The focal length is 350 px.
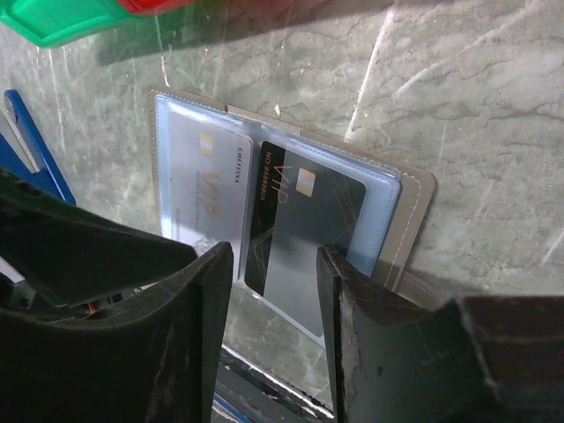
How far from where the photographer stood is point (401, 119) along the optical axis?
4.75 inches

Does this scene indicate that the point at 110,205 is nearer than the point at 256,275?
No

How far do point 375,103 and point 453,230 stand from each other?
0.173ft

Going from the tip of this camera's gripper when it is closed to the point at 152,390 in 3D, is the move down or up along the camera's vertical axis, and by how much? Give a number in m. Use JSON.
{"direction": "down", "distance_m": 0.019}

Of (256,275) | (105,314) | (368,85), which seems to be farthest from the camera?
(256,275)

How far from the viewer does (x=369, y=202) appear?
13.4 cm

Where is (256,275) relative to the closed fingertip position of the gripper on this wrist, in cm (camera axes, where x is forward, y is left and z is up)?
(3.9, 1.4, -1.9)

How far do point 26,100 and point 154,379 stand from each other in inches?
16.40

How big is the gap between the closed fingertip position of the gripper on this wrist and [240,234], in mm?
40

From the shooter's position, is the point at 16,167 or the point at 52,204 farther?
the point at 16,167

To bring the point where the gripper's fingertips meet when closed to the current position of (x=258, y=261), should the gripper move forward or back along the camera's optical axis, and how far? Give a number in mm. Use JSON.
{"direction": "forward", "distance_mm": 34}

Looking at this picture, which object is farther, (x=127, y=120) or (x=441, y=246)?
(x=127, y=120)

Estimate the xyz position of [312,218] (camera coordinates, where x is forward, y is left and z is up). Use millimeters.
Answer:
(152, -10, -4)

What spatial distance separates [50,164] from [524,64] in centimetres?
41.5

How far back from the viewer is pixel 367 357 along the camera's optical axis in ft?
0.221

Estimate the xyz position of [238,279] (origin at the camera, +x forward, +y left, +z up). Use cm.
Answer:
(20.0, 2.9, -4.1)

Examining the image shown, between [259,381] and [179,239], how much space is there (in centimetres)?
11.1

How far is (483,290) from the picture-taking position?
0.395ft

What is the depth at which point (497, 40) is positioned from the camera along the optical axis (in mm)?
97

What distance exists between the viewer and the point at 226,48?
0.162m

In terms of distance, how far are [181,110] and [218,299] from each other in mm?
106

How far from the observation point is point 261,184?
0.536ft

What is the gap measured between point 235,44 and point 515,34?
0.111 m

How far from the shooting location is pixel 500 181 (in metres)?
0.107

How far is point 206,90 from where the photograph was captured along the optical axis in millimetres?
180

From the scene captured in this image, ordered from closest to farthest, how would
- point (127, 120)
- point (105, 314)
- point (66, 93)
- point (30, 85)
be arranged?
point (105, 314) → point (127, 120) → point (66, 93) → point (30, 85)

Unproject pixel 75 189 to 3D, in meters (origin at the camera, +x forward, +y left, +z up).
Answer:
(0.350, 0.217, 0.020)
